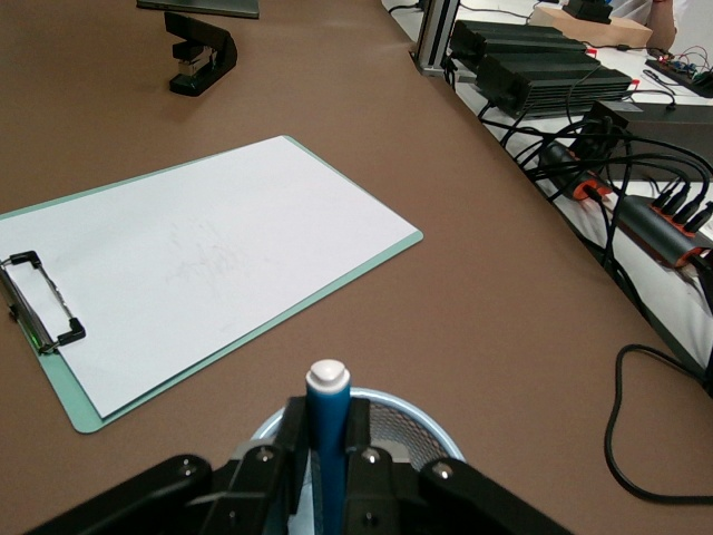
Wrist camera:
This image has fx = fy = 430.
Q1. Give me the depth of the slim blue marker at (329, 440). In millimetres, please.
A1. 142mm from the camera.

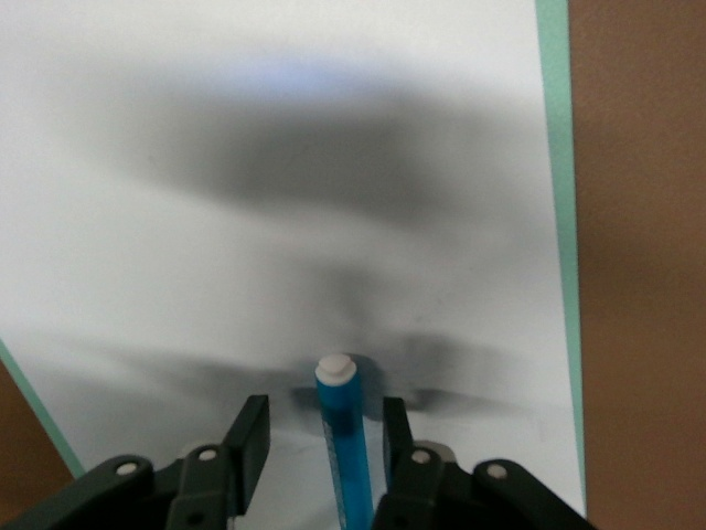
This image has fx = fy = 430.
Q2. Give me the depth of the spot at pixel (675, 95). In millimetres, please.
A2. 131mm from the camera.

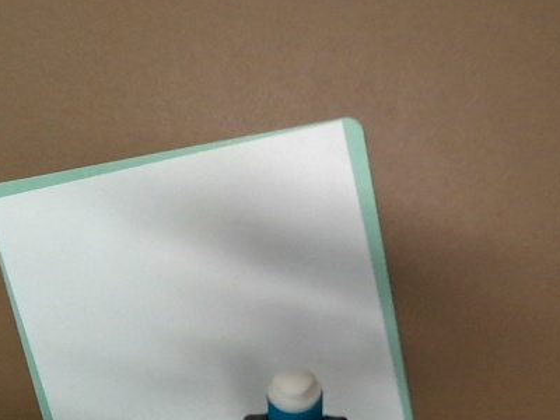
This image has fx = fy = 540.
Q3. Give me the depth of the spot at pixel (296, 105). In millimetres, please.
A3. 317mm from the camera.

